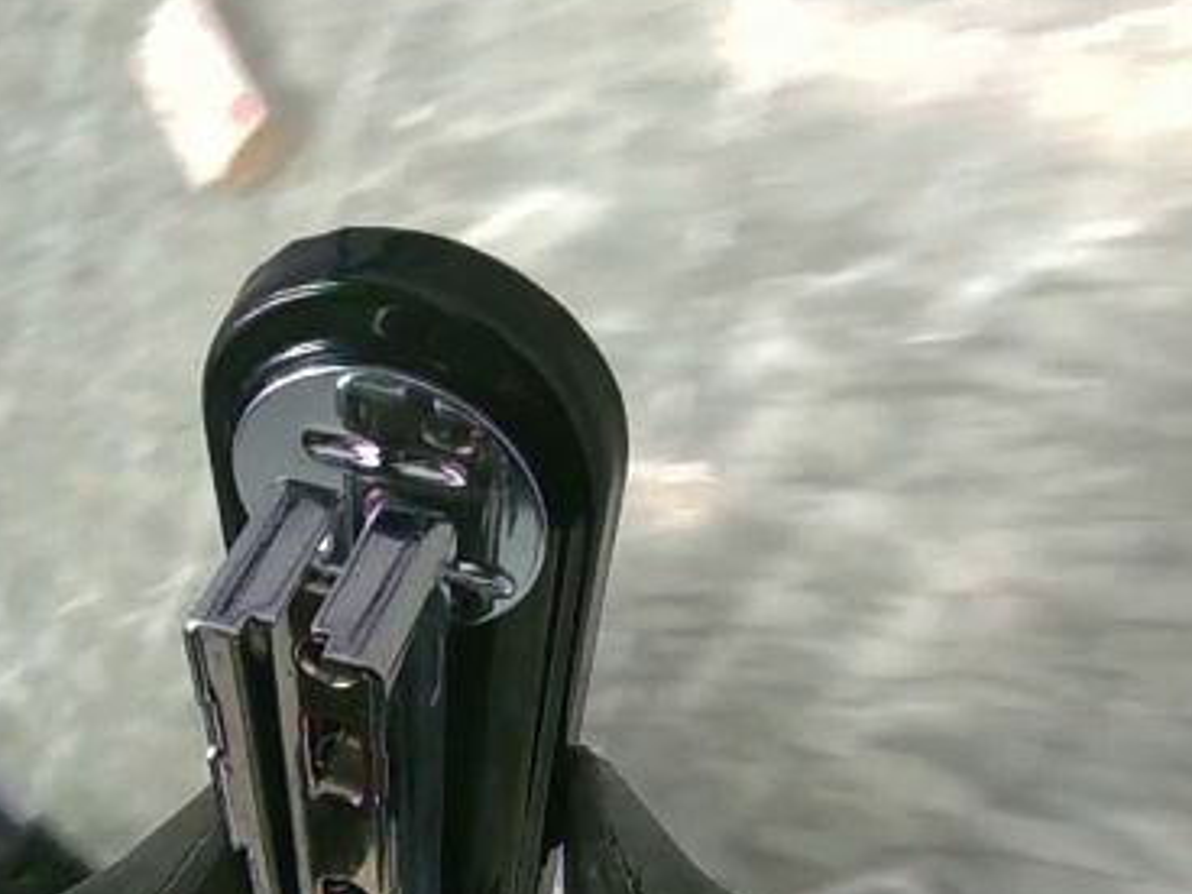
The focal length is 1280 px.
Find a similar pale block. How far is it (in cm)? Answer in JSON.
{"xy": [208, 85], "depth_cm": 37.9}
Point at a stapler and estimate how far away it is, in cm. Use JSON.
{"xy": [519, 400], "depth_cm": 9.8}
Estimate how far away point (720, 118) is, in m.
0.289
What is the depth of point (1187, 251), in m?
0.232
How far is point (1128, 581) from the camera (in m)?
0.249
